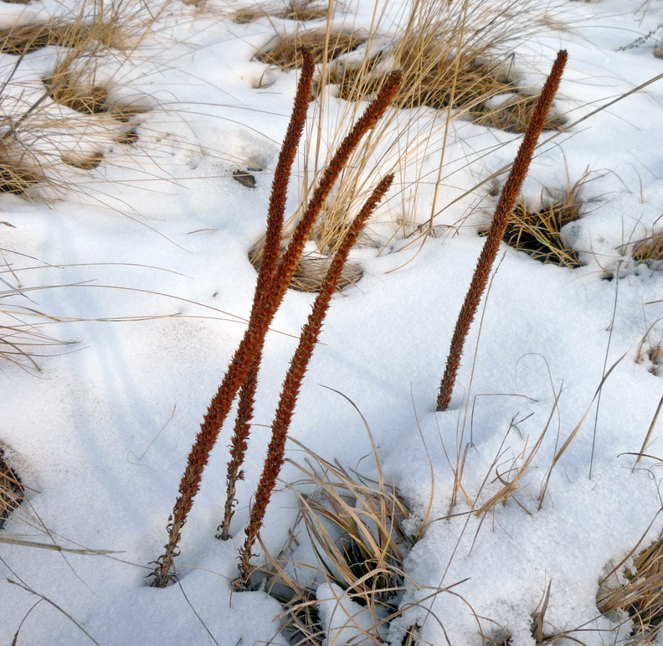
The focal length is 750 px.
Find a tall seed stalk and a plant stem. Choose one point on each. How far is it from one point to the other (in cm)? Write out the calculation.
Tall seed stalk: at (261, 323), depth ≈ 71.8 cm
Plant stem: at (296, 382), depth ≈ 76.8 cm
Offset across the image ≈ 6.8 cm
Depth offset = 76.8 - 71.8 = 5.0 cm
Straight-line distance = √(offset across the image² + depth offset²) = √(6.8² + 5.0²) = 8.4 cm
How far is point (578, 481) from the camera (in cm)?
103.0
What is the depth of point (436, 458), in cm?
107.1
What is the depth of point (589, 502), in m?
1.005
